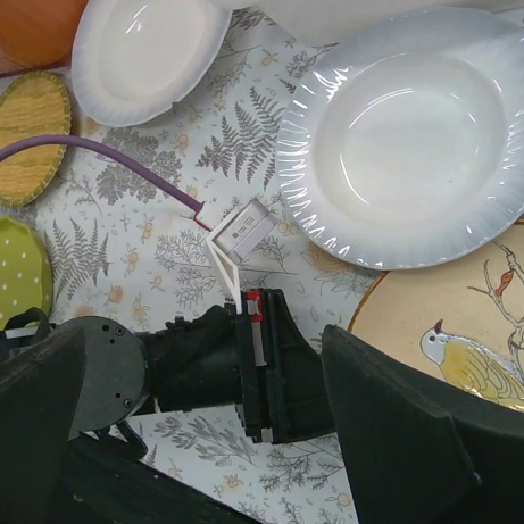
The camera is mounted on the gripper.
Operator: Which side would I find the fluted white plate @ column 142, row 51 on relative to my fingers, left or right?
Robot: Left.
Operator: Where's the bird-painted cream plate @ column 481, row 321 relative to the claw, left or right?
Robot: Right.
Operator: How deep is the fluted white plate @ column 142, row 51 relative to the fingertips, in the gripper's pointing direction? A rough figure will do. Say it as you would aloud.
Robot: Sixteen inches.
Operator: Looking at this photo, what's the depth of the bird-painted cream plate @ column 481, row 321? A rough figure will do. Say it as you would aloud.
Robot: Eleven inches.
